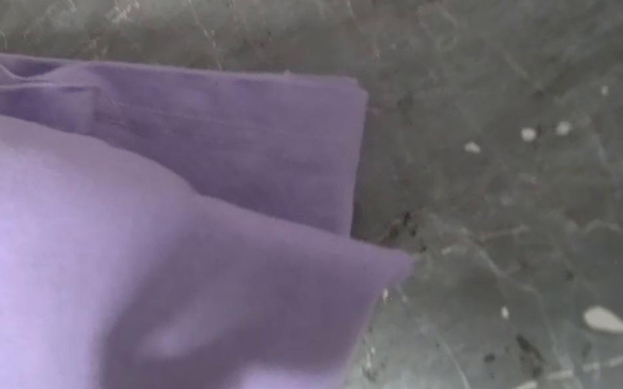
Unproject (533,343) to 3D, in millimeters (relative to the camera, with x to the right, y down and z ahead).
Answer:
(56, 36, 129)

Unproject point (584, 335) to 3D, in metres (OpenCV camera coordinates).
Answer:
(0.066, 0.033, 0.126)

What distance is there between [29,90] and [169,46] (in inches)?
2.53

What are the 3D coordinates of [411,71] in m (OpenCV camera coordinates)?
(0.027, -0.034, 0.134)

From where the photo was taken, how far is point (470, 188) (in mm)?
131

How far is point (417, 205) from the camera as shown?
13.5 cm

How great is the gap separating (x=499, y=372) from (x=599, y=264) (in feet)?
0.119

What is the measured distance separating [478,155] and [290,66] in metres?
0.061

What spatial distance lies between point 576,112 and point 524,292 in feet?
0.149

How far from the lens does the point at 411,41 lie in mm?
134

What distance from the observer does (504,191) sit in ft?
0.424

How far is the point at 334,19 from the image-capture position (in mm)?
139

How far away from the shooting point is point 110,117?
0.157 meters

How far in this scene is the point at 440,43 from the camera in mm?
132

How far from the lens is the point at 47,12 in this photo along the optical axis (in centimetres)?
16.7

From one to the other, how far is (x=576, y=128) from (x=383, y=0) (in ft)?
0.198

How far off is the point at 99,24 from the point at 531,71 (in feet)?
0.485

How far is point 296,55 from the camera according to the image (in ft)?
0.465
